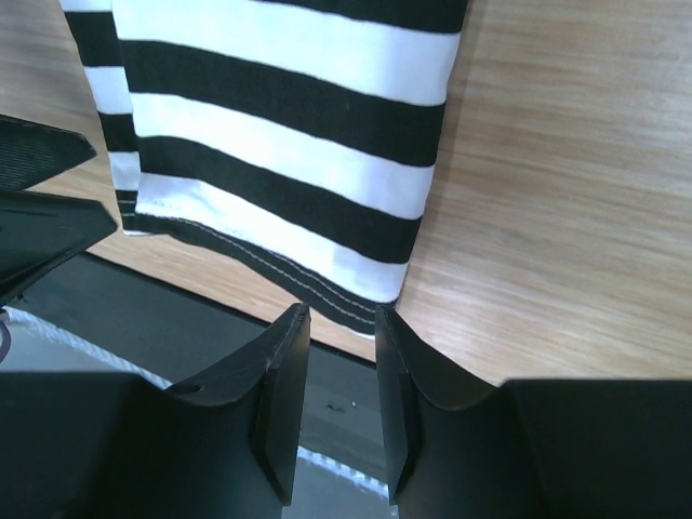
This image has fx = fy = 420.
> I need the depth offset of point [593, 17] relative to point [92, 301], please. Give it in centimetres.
-21.0
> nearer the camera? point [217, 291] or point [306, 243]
point [306, 243]
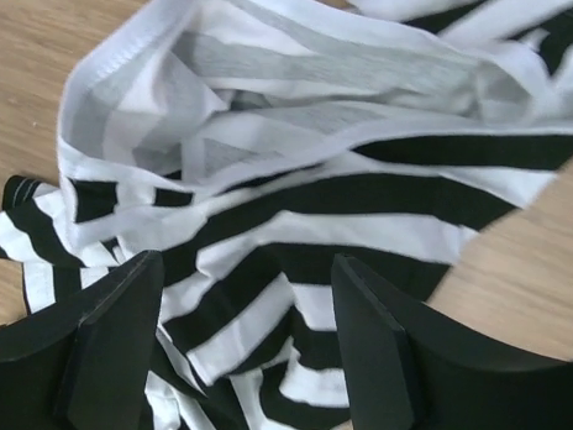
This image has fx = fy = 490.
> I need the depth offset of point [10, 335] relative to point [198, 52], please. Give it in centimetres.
-14.3
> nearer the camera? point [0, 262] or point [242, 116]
point [242, 116]
